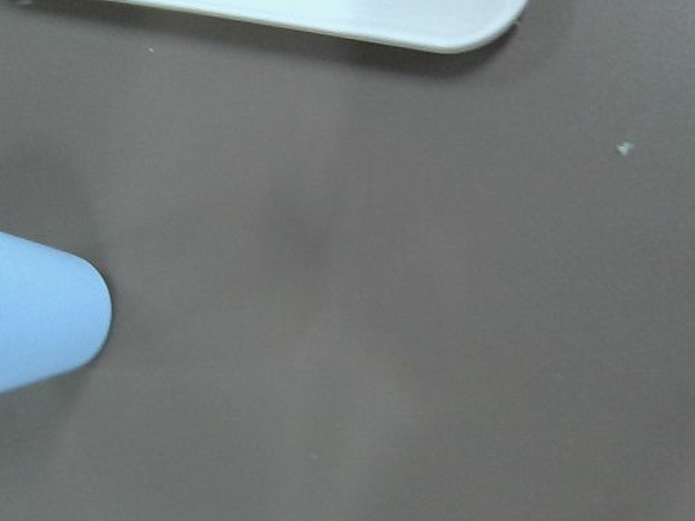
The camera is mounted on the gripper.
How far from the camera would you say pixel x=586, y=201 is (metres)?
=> The depth is 0.256 m.
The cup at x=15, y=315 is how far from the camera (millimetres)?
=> Somewhere near 247 mm.
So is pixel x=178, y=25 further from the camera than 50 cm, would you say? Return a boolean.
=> false
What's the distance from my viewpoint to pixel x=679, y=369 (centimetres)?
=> It's about 24.1 cm away.
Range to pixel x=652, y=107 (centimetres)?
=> I'd say 25.1 cm.
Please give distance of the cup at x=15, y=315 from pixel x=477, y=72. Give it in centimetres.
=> About 20.9 cm apart.
